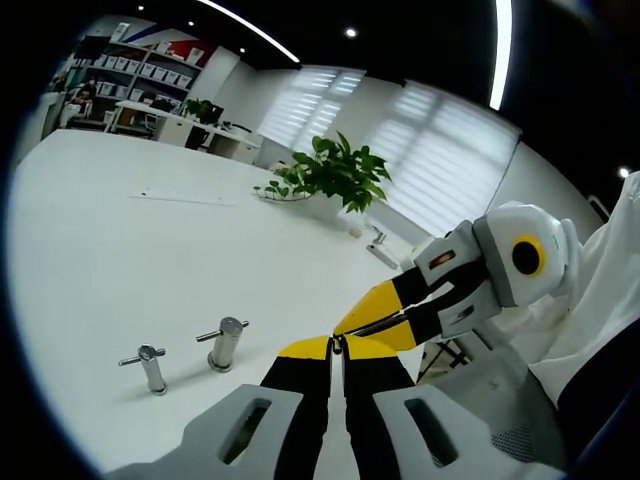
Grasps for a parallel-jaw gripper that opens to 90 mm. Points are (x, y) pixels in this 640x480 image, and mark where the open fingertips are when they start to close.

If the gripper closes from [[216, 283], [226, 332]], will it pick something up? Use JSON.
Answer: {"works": false, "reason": "finger_hits_object"}

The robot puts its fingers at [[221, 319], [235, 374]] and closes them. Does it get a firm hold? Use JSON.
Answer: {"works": true}

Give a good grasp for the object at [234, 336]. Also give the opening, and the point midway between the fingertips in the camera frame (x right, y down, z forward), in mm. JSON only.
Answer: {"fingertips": [[208, 320], [236, 372]], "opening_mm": 58, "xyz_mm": [-99, 90, 152]}

